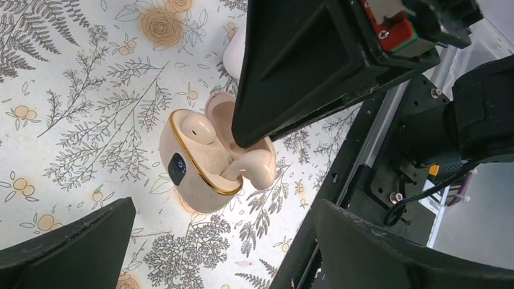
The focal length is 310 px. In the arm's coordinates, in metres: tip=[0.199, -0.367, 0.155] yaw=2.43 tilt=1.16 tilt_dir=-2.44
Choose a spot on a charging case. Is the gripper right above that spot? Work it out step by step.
Charging case: pixel (197, 180)
Spot straight below the gripper: (222, 206)
Offset right in the image: about -0.013 m
Offset up in the image: about 0.011 m
Image right, in the arm's axes = (cos(yaw), sin(yaw)) = (cos(2.43), sin(2.43)) = (-0.757, 0.653)
Image up, in the arm's axes = (-sin(yaw), cos(yaw)) = (-0.653, -0.757)
Move = offset right * image right + offset up * image up = -0.013 * (-0.757, 0.653) + 0.011 * (-0.653, -0.757) = (0.003, -0.017) m
Goal = tip + move = (0.199, -0.367) + (0.003, -0.017) = (0.202, -0.384) m
Distance to move = sqrt(0.003^2 + (-0.017)^2) = 0.017 m
Lined up (within 0.02 m)? 0.017 < 0.02, so yes
